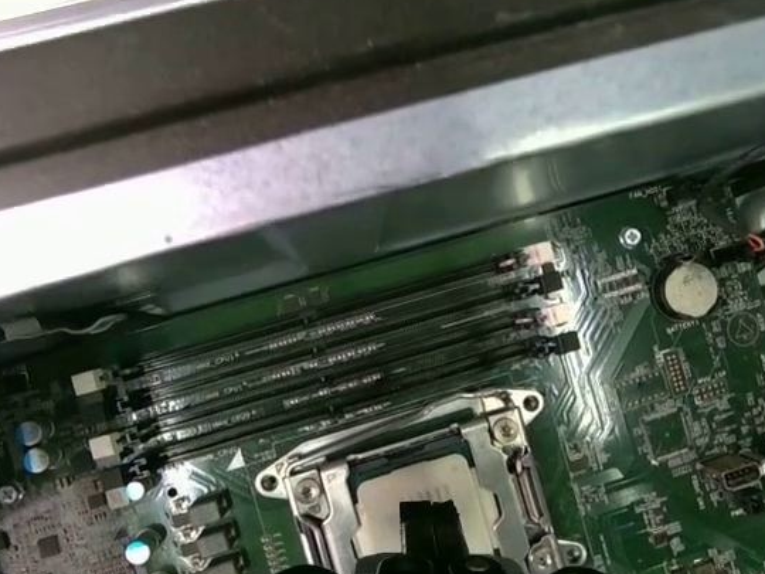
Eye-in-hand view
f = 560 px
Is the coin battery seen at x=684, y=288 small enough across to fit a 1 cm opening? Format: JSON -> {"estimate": false}
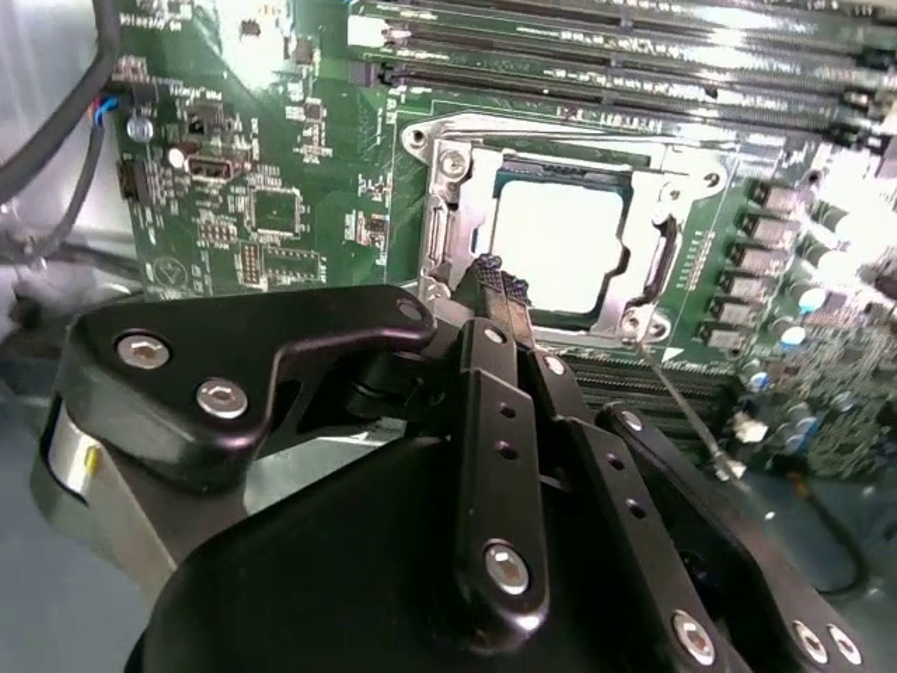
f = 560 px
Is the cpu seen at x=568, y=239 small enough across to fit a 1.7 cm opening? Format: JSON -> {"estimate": false}
